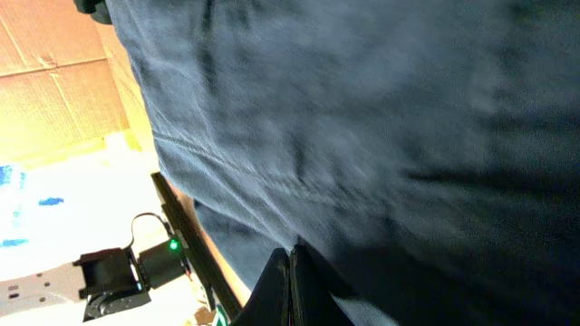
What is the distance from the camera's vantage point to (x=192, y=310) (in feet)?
1.447

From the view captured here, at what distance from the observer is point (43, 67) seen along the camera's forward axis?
714mm

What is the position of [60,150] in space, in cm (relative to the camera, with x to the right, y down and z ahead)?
(-64.4, -3.1, 82.6)

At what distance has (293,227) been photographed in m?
0.095

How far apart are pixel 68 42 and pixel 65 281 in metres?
0.612

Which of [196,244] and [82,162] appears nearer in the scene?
[196,244]

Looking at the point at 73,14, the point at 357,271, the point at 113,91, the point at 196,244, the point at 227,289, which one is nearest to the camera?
the point at 357,271

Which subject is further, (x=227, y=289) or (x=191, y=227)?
(x=191, y=227)

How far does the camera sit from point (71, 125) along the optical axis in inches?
31.80

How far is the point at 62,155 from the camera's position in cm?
83.5

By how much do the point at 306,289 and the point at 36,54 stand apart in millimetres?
919

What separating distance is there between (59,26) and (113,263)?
2.018ft

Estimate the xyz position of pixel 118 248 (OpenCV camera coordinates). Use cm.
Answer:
(-26.1, 13.4, 45.1)

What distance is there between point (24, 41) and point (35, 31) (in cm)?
3.5

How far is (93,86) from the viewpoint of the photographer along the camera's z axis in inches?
31.01

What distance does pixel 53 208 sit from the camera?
34.95 inches

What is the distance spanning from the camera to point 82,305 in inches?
14.43

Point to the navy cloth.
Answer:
(381, 109)
